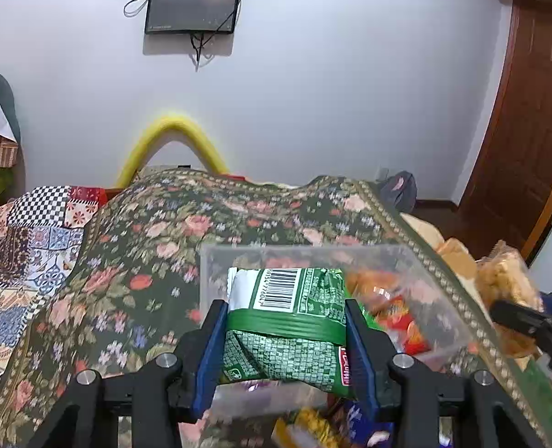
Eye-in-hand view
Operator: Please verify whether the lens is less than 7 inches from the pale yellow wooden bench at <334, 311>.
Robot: not found
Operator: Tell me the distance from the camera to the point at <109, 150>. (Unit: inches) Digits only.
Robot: 47.2
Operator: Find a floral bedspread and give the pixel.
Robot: <139, 278>
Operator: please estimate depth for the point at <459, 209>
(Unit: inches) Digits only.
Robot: 77.4
